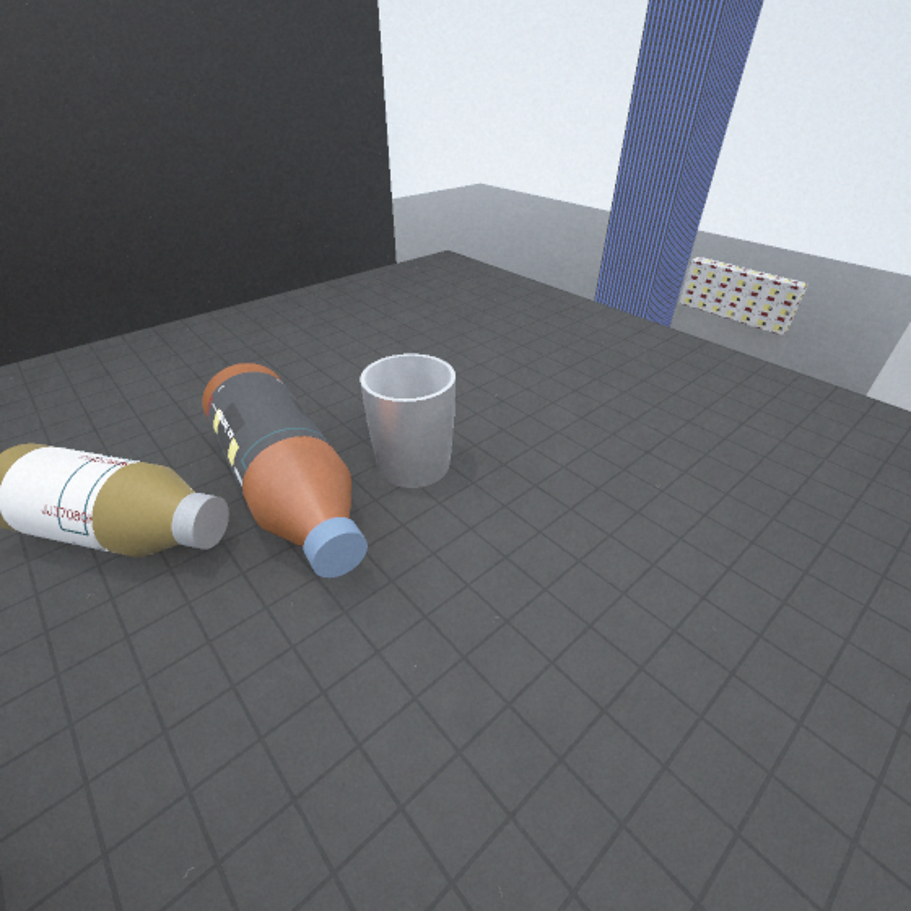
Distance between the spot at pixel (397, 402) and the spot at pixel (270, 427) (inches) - 3.0 in
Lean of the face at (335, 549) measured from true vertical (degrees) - 0°
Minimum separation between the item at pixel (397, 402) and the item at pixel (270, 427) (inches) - 1.0 in
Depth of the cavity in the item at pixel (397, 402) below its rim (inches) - 2.8 in
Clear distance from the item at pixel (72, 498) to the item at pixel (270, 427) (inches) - 0.4 in
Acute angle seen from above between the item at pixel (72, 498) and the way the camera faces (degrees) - 77°
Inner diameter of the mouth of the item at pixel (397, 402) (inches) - 2.2 in
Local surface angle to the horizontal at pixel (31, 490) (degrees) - 41°
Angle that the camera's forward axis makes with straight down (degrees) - 51°
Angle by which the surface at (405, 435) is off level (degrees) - 88°
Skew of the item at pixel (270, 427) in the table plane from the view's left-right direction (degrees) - 57°
